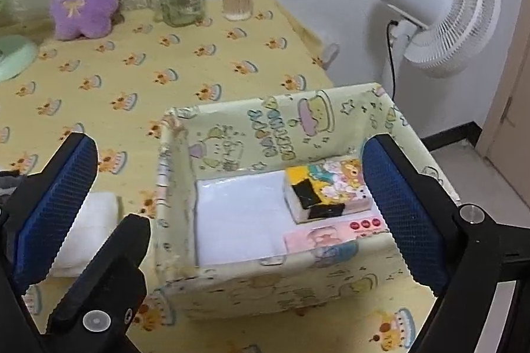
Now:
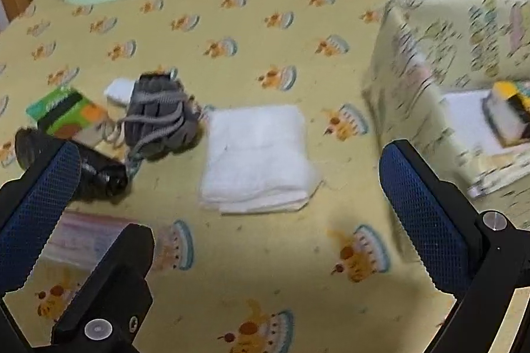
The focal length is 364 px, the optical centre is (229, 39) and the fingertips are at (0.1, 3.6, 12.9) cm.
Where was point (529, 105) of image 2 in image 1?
[319, 188]
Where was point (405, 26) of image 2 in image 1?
[165, 145]
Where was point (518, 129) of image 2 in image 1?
[302, 212]
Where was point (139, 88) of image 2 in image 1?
out of view
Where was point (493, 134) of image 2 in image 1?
[288, 212]
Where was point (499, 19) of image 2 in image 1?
[285, 115]
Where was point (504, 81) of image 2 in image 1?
[302, 164]
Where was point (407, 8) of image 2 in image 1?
[182, 120]
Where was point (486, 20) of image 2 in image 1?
[269, 118]
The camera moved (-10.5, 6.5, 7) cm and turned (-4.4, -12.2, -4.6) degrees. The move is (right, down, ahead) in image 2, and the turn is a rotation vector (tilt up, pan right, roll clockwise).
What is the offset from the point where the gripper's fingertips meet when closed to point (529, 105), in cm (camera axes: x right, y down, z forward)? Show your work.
Same point in image 1: (319, 188)
Lens distortion: too large to triangulate
Depth ≈ 20.7 cm
Right of the camera ≈ 23.3 cm
Down from the camera ≈ 5.2 cm
From the fingertips = (right, down, depth) - fingertips = (23.3, 5.2, 20.7) - (0.1, 3.6, 12.9) = (23.2, 1.6, 7.8) cm
Between the fingers? no
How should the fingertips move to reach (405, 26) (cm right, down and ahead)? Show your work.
Same point in image 1: (165, 145)
Lens distortion: too large to triangulate
Depth ≈ 20.3 cm
Right of the camera ≈ 10.8 cm
Down from the camera ≈ -0.8 cm
From the fingertips = (right, down, depth) - fingertips = (10.8, -0.8, 20.3) - (0.1, 3.6, 12.9) = (10.7, -4.4, 7.4) cm
Between the fingers? no
